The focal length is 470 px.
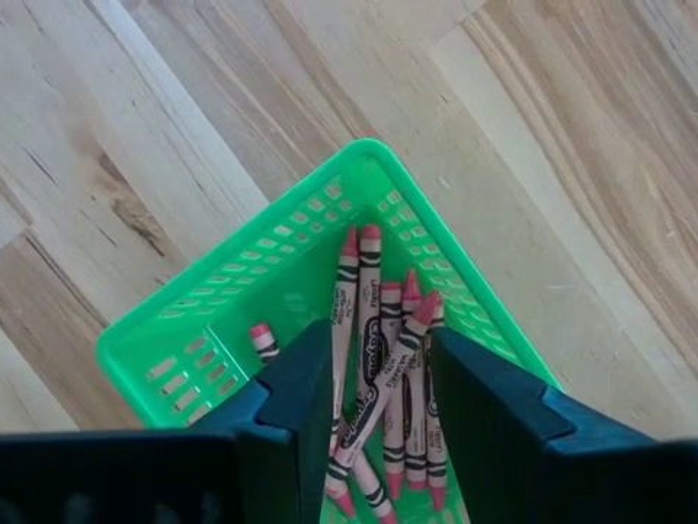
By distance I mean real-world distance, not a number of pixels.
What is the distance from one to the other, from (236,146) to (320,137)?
0.036 m

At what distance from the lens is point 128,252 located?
205 mm

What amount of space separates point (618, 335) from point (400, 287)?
9.5 centimetres

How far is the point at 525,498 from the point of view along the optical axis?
0.063 metres

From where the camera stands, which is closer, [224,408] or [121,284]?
[224,408]

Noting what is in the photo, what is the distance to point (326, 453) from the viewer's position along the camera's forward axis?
0.299ft

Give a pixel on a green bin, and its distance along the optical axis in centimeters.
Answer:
(239, 315), 20.2 centimeters

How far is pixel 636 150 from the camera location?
19.0 centimetres

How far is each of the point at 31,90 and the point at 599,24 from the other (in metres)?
0.238

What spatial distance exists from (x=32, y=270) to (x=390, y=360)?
162 mm

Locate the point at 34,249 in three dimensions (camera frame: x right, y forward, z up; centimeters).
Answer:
(-13.9, 20.7, 0.5)

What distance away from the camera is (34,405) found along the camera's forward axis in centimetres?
21.3

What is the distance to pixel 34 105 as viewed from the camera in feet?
0.661

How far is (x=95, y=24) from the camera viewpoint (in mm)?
197

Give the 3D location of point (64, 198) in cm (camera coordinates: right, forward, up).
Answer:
(-12.4, 20.4, 2.8)

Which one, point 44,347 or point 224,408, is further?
point 44,347

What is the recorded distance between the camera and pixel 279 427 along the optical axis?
0.061m
